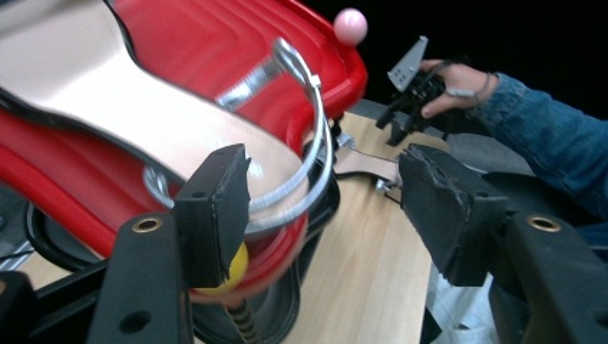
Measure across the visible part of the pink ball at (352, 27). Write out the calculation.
Actual size ≈ 2.9 cm
Endpoints: (334, 27), (366, 27)
Apparent size = 366 - 334 = 32 px
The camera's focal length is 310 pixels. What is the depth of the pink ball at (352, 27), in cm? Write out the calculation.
Depth = focal length · actual size / apparent size = 310 · 2.9 / 32 = 28.1 cm
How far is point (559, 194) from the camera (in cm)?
53.2
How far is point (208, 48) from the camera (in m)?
0.236
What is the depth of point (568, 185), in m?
0.496
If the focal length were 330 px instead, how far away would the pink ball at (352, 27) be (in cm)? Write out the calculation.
Depth = focal length · actual size / apparent size = 330 · 2.9 / 32 = 29.9 cm
